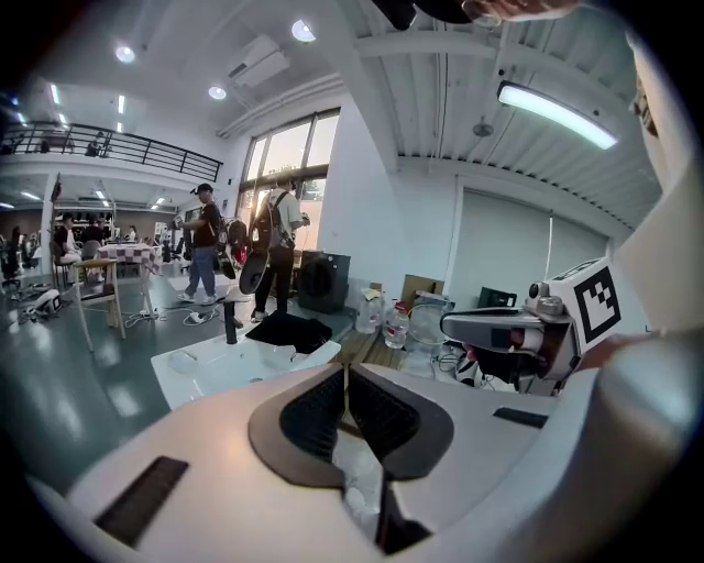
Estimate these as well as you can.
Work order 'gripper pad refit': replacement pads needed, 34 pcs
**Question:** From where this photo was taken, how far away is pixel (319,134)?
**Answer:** 3.42 m

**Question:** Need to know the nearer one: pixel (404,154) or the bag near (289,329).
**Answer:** the bag near (289,329)

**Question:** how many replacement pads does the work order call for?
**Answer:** 34 pcs

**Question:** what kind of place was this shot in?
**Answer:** It's a large indoor workshop or lab space with white walls and a railed upper level.

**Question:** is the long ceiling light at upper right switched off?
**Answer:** No, it's lit.

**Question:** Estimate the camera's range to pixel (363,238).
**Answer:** 2.82 m

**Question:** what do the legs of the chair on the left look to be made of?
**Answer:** Light-coloured wood

